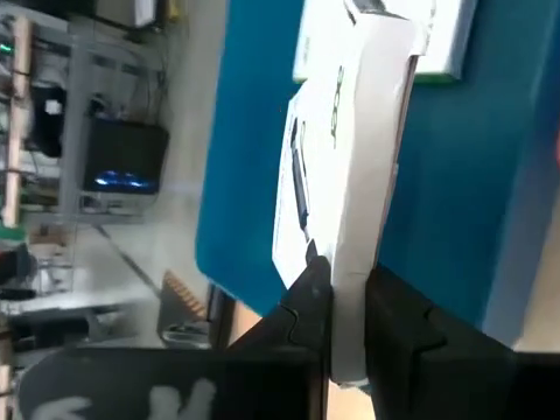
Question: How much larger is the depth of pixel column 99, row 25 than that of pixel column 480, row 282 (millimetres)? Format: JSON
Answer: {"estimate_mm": 2587}

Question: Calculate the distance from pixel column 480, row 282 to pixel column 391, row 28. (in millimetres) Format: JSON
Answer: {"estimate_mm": 118}

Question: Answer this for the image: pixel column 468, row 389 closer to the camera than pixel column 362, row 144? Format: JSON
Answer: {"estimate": true}

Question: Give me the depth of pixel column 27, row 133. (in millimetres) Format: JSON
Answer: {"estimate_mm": 2564}

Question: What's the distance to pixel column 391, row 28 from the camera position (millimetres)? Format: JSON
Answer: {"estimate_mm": 76}

